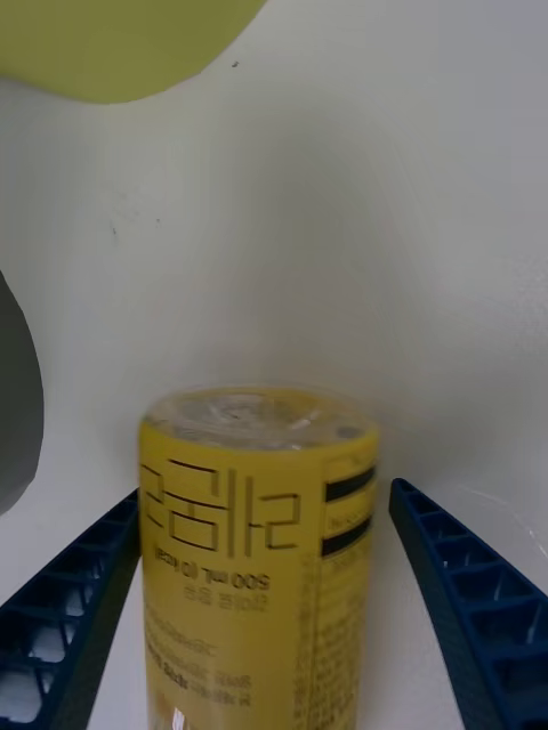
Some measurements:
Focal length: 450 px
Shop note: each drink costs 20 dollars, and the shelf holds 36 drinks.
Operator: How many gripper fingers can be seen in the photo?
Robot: Two gripper fingers can be seen.
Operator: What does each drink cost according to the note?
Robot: Each drink costs 20 dollars.
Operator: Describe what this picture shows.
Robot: A bottle with a yellow label and Korean writing lies between two dark blue gripper fingers on a pale surface, with parts of a yellow-green object and a dark gray object at the edges.
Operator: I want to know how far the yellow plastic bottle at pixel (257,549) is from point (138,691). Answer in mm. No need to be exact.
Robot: 169
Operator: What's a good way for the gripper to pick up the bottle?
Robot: Grip it gently around its sides.
